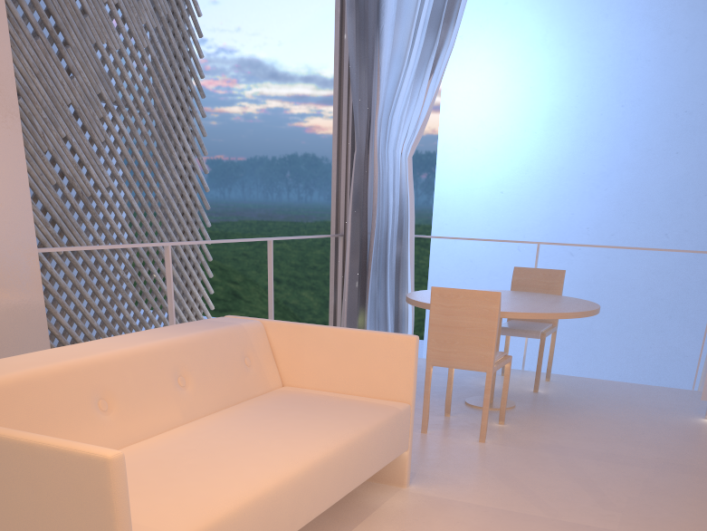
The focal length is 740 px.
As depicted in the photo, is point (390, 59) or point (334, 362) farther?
point (390, 59)

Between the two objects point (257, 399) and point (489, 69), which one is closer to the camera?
point (257, 399)

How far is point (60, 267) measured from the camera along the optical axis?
4.23m

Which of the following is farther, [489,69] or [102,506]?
[489,69]

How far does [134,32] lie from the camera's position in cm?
488

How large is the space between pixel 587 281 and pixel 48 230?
6413 mm

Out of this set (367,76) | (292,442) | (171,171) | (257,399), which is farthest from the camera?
(171,171)

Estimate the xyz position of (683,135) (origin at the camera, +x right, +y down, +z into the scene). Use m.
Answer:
(3.37, -1.22, 8.52)

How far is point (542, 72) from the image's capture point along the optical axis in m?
9.11

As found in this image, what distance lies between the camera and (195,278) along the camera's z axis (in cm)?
549

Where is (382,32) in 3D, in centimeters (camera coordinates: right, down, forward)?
(11, -80, 322)

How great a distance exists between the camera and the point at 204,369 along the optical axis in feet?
5.10

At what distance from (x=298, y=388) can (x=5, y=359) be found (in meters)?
0.69

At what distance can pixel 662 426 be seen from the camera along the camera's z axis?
2.32 metres

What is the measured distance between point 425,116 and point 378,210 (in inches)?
14.4

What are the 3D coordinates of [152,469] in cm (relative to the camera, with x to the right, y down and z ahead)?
(-32, 30, 113)

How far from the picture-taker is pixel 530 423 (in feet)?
7.54

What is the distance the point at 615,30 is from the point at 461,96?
1.66m

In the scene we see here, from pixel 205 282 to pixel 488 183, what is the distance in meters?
4.67

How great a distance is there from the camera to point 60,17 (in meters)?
4.27

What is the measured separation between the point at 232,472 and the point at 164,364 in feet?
1.24

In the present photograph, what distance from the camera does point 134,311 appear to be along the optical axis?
15.7 ft

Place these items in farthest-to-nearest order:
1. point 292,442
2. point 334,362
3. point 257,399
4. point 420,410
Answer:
1. point 420,410
2. point 334,362
3. point 257,399
4. point 292,442
